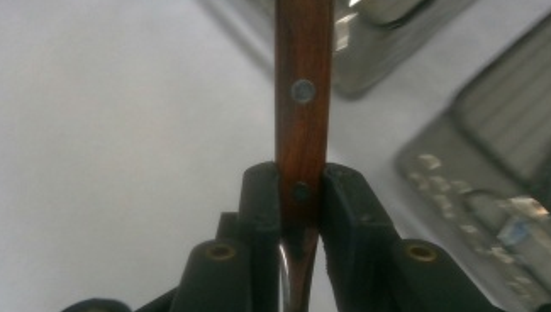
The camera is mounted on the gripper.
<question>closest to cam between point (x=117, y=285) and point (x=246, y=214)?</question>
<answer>Point (x=246, y=214).</answer>
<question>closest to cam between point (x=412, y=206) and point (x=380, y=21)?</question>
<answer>Point (x=380, y=21).</answer>
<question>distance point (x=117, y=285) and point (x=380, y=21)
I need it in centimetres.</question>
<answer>~17.9 cm.</answer>
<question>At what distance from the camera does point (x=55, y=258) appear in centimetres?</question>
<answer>~19.5 cm.</answer>
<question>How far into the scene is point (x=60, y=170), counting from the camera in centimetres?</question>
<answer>~20.6 cm.</answer>
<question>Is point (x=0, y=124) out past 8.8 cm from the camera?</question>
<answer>Yes.</answer>
